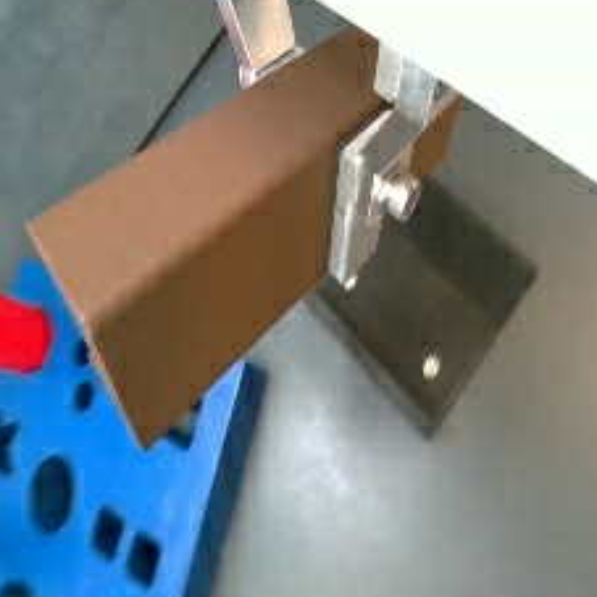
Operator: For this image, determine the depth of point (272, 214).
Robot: 11.1 centimeters
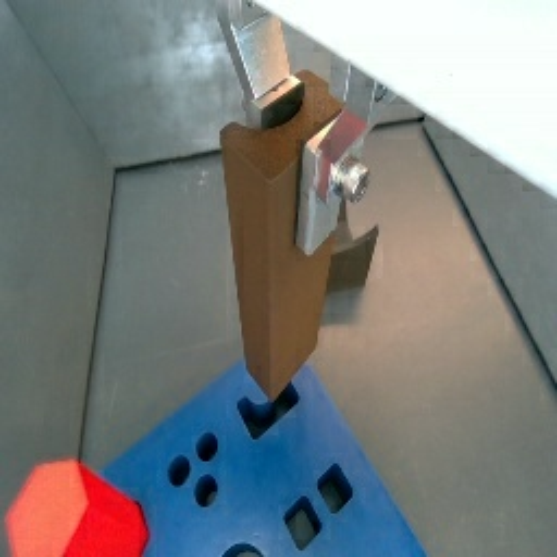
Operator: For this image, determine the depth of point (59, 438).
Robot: 32.5 centimeters
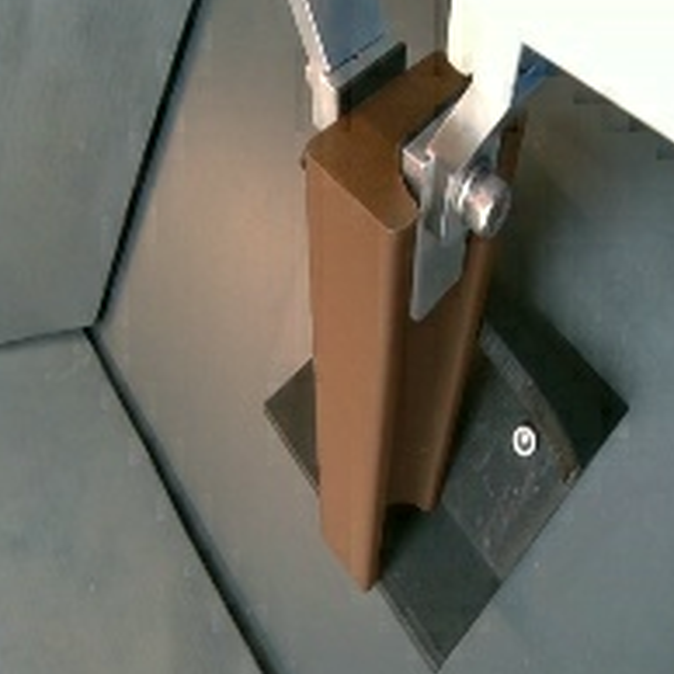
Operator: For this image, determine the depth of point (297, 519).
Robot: 30.8 centimeters
